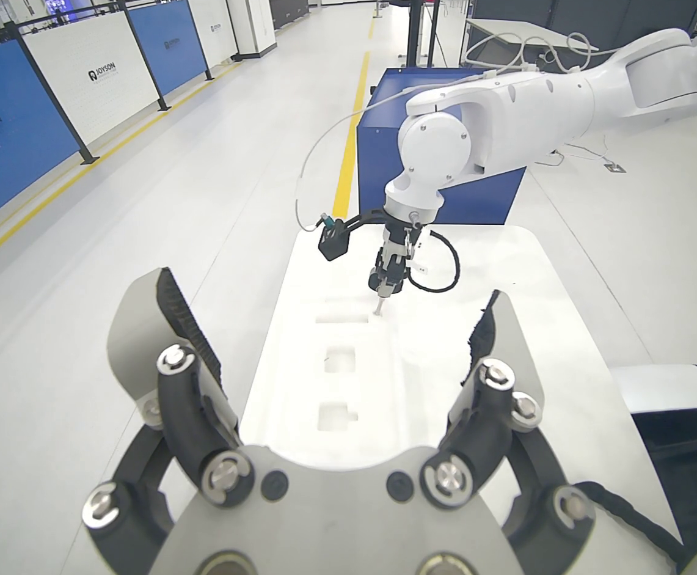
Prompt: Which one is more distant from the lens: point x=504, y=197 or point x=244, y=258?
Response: Point x=244, y=258, I'd say.

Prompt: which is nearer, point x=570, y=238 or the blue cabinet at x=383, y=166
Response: That would be the blue cabinet at x=383, y=166.

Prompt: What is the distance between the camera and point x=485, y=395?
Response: Estimated at 8.0 centimeters.

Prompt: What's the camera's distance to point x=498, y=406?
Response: 7.7 centimeters.

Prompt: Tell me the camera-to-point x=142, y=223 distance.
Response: Point x=142, y=223 sits about 187.8 centimeters away.

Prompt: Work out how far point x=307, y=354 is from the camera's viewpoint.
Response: Close to 49.4 centimeters.

